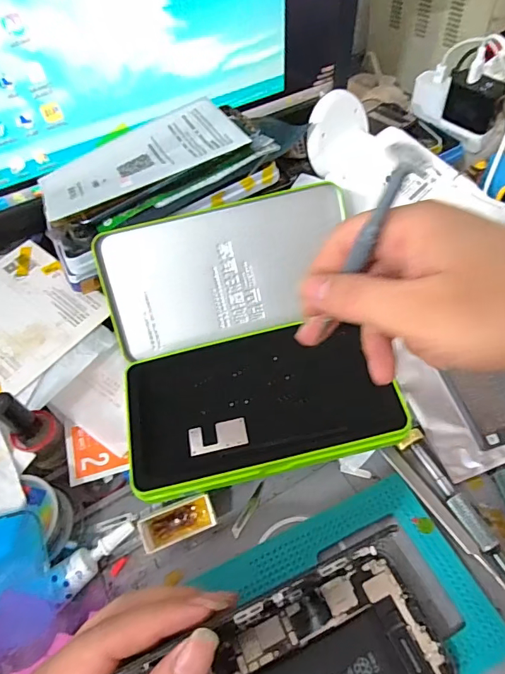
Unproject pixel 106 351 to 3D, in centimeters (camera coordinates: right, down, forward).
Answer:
(-11.5, 1.2, 35.1)

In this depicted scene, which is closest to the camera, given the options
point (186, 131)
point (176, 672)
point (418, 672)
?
point (176, 672)

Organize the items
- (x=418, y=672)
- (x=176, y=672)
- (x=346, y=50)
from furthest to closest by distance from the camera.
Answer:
(x=346, y=50) → (x=418, y=672) → (x=176, y=672)

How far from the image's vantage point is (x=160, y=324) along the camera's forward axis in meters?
0.350

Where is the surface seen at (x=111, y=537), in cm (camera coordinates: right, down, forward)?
(-9.1, 13.0, 28.8)

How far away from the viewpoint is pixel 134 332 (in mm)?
347

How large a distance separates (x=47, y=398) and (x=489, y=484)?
31.6 centimetres

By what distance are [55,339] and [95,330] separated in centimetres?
3.0

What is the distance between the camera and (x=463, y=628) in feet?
0.821

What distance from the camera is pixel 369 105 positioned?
0.483 meters

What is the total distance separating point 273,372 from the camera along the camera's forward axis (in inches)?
12.99

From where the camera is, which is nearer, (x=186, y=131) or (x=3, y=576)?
(x=3, y=576)

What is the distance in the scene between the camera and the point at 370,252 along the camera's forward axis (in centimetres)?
20.9

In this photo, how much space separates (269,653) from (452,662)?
0.098 metres

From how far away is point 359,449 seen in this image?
29.1cm

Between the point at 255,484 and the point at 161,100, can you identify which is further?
the point at 161,100

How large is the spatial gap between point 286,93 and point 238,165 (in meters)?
0.126

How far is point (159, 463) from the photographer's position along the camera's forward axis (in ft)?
0.968

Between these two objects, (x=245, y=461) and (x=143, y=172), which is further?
(x=143, y=172)

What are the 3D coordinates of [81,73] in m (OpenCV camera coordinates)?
(-0.131, -0.201, 0.339)

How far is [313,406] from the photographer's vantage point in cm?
31.1

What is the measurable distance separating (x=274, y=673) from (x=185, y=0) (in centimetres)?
45.4

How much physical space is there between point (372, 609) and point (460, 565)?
0.061 meters
